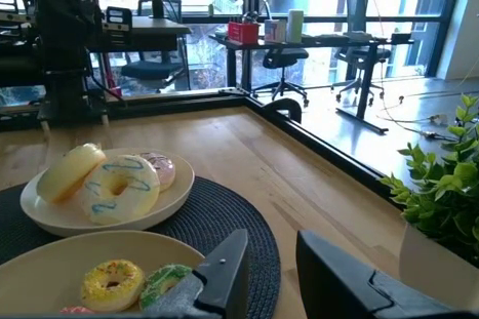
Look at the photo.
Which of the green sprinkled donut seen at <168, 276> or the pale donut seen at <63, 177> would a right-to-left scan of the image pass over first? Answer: the green sprinkled donut
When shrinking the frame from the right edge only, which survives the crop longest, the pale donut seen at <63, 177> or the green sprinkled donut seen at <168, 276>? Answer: the pale donut
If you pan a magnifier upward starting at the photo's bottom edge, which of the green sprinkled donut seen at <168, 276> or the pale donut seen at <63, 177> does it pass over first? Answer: the green sprinkled donut
